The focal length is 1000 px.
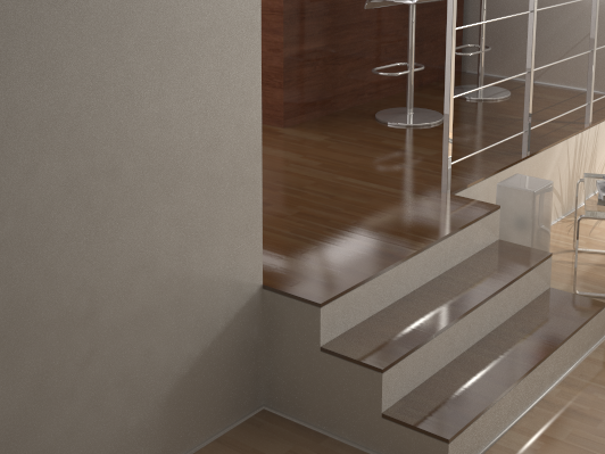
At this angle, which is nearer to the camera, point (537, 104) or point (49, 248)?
point (49, 248)

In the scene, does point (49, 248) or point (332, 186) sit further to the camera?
point (332, 186)

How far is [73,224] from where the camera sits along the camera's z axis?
9.11 ft

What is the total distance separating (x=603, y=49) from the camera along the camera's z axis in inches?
238

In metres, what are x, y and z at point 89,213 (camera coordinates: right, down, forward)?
(-0.58, -0.04, 2.81)

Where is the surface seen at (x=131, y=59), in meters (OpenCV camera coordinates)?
(-0.47, -0.46, 2.78)

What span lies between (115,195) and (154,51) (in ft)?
1.36

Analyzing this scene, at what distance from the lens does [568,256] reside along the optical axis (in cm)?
483

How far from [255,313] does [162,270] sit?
50 centimetres

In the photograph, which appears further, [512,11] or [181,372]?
[512,11]

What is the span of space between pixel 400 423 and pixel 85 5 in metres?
1.60

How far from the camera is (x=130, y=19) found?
2746 mm

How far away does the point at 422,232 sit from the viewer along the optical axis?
3894 millimetres

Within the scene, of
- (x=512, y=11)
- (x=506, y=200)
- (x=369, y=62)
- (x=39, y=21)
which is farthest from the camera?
(x=512, y=11)

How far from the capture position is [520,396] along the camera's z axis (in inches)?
137

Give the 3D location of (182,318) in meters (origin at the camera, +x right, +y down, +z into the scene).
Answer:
(-0.36, 0.27, 3.20)

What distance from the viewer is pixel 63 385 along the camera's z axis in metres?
2.89

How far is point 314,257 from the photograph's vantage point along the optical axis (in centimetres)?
368

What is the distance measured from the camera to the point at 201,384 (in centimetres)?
334

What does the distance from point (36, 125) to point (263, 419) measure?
141cm

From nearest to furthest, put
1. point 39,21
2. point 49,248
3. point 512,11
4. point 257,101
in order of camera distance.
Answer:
1. point 39,21
2. point 49,248
3. point 257,101
4. point 512,11

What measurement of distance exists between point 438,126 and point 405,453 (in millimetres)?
2497

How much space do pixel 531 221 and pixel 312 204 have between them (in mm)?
962
